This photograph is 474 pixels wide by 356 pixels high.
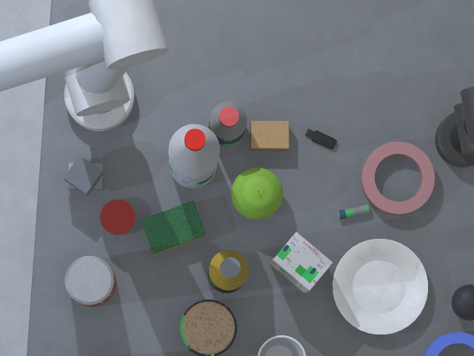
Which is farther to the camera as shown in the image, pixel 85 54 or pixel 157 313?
pixel 157 313

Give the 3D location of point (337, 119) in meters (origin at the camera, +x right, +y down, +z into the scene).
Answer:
(0.160, -0.094, 2.663)

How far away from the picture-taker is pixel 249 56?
2.669m

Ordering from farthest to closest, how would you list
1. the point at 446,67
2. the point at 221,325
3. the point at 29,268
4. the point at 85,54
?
the point at 29,268
the point at 446,67
the point at 221,325
the point at 85,54

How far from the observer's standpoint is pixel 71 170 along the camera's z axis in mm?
2571

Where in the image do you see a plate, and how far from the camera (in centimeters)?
[380, 286], 263.2 centimeters

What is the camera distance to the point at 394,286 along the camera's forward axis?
263.3 centimetres

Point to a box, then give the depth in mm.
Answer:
[301,262], 2537 mm

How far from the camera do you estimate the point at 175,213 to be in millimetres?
2606

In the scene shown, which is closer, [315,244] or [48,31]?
[48,31]

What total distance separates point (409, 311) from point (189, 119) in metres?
0.463

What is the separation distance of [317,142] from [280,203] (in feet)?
0.413

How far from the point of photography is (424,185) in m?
2.632

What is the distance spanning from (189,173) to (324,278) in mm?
319

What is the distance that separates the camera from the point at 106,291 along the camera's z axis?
98.83 inches

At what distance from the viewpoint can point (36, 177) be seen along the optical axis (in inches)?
136.81

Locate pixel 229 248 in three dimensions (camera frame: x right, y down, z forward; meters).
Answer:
(-0.012, 0.111, 2.634)

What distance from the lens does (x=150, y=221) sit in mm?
2603

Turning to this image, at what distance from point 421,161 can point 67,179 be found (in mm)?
558
